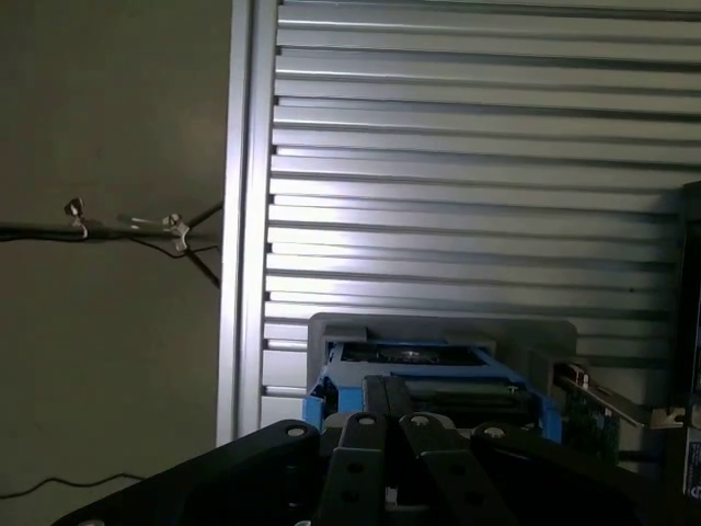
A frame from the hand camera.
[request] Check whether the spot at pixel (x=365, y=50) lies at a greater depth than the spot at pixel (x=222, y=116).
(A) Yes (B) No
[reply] B
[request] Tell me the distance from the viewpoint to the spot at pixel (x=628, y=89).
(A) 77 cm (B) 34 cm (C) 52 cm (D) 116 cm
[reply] B
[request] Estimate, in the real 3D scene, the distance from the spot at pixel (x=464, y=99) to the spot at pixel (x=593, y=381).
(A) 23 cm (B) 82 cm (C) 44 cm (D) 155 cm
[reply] A
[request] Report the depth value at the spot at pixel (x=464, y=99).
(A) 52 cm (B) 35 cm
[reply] B
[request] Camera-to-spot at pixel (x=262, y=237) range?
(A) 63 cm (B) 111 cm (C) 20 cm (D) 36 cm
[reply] D
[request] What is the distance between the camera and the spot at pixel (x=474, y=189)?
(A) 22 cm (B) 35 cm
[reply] B
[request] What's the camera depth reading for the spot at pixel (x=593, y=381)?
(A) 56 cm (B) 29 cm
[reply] B
